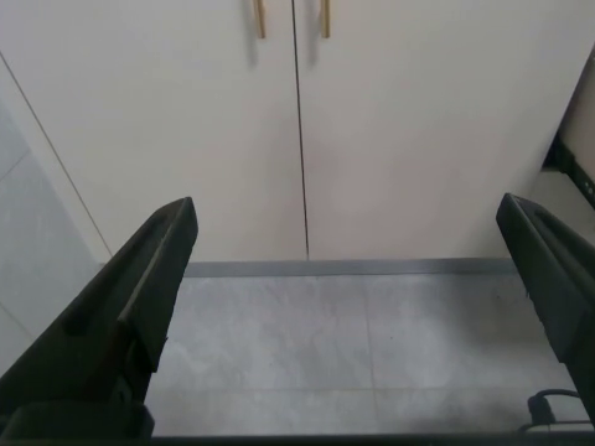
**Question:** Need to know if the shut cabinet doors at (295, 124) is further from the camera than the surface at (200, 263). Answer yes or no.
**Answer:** No

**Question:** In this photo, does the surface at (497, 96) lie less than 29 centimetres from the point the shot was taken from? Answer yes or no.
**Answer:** No

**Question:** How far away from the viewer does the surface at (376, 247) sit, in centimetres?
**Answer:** Close to 85.3 centimetres.

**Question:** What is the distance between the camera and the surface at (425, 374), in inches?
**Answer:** It's about 31.5 inches away.

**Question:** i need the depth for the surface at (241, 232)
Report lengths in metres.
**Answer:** Looks like 0.824 metres.

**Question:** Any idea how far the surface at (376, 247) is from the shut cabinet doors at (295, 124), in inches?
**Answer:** Roughly 13.3 inches.

